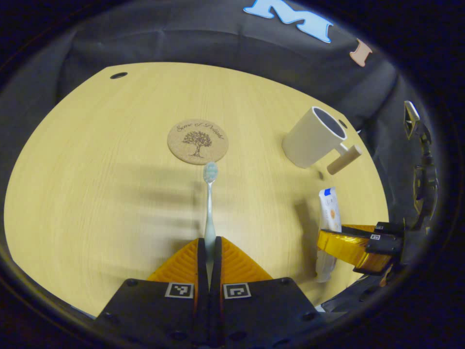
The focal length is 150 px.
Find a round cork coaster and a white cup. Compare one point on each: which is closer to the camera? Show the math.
Round cork coaster: at (197, 142), depth ≈ 24.7 cm
White cup: at (316, 136), depth ≈ 21.2 cm
Comparison: 21.2 < 24.7
Closer to the camera: white cup
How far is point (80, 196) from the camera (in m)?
0.16
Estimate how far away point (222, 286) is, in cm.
6.5
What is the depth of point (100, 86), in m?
0.32
